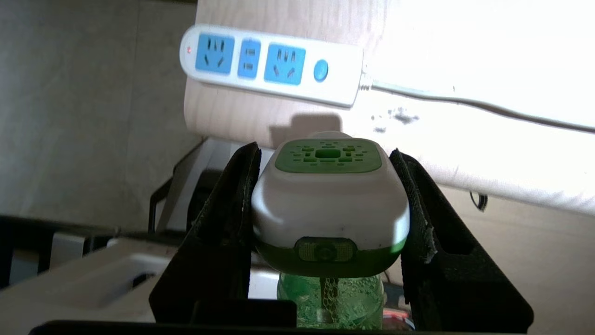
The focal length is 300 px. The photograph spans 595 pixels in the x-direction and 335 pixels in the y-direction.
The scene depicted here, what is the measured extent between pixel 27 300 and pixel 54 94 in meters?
1.316

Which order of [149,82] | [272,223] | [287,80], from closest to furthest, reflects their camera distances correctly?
[272,223], [287,80], [149,82]

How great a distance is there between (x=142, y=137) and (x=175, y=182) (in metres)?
0.427

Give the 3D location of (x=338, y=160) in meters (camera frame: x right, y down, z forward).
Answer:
(0.012, -0.002, 0.091)

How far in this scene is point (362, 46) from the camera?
1.005ft

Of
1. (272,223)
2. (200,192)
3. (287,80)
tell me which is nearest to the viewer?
(272,223)

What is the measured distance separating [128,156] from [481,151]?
1309 mm

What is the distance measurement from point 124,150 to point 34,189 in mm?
508

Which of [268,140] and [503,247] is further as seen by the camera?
[503,247]

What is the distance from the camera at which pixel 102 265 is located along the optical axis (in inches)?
14.96

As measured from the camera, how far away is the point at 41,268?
488mm

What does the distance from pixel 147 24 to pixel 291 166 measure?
4.327 feet

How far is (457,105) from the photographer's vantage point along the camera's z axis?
29.8 cm

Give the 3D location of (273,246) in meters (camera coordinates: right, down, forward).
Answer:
(-0.007, 0.022, 0.083)

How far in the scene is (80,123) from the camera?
4.143 ft

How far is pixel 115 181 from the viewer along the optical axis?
4.195ft

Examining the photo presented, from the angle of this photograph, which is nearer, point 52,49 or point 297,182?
point 297,182

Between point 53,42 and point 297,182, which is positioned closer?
point 297,182

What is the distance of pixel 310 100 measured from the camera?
1.016ft

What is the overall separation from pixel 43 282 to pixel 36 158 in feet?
4.447

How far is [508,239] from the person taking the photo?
1.045m

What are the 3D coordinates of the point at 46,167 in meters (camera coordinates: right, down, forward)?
(-1.125, -0.004, 1.322)

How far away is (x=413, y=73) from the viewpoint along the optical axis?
0.301m
